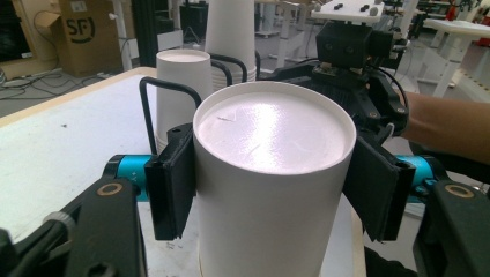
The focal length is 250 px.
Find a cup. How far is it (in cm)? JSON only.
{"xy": [274, 132], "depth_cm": 9.2}
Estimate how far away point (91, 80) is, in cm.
225.2
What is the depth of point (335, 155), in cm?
8.3
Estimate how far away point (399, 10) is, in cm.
259.5
